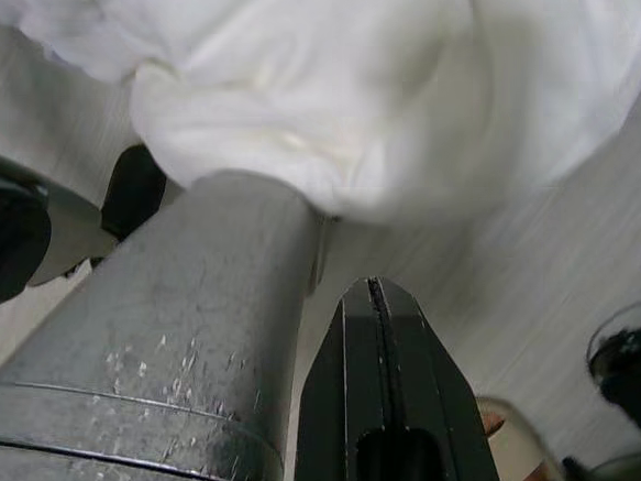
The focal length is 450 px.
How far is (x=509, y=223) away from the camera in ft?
2.107

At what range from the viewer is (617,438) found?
0.756 m

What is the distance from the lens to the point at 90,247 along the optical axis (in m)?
0.471

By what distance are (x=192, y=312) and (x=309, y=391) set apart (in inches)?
2.31

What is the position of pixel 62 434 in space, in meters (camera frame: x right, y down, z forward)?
(-0.053, 0.040, 0.093)

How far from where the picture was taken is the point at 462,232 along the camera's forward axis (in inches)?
25.34

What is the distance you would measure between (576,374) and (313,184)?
71.4 centimetres

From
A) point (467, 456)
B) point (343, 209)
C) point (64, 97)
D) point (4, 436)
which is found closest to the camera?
point (467, 456)

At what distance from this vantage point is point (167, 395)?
0.103 m

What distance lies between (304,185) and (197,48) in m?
0.070

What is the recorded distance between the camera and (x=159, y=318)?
119 mm

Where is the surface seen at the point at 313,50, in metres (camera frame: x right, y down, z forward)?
(-0.003, -0.075, 0.174)

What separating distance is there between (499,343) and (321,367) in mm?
698

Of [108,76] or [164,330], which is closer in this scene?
[164,330]

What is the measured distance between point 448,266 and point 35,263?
0.511 metres

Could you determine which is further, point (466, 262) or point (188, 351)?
point (466, 262)

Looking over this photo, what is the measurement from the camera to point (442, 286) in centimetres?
66.6

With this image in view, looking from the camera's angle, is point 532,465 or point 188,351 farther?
point 532,465

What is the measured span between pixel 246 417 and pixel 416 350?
0.169ft

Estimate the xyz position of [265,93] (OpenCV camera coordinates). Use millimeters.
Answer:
(-23, -63, 189)

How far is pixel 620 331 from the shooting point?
2.273ft

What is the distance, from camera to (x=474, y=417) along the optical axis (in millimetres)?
71

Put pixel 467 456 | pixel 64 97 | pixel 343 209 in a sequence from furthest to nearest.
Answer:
pixel 64 97 → pixel 343 209 → pixel 467 456
